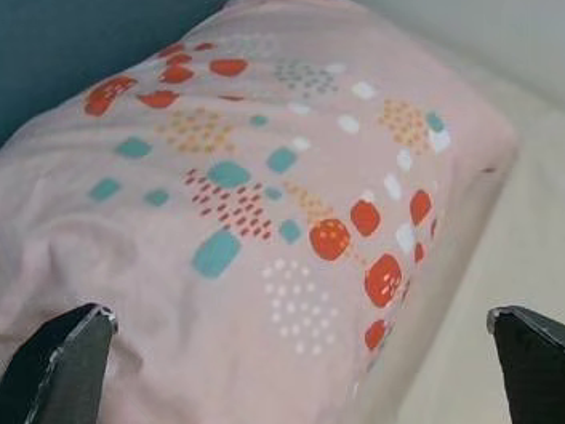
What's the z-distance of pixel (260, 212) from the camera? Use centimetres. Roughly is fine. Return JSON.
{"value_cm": 45}
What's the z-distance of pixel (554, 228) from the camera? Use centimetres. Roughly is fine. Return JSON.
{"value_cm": 77}
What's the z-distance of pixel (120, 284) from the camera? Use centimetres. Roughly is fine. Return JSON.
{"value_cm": 38}
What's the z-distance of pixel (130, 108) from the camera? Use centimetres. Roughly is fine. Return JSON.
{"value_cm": 50}
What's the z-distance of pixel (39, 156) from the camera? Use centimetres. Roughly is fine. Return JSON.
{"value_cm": 45}
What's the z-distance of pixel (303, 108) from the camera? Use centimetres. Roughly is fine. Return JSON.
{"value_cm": 54}
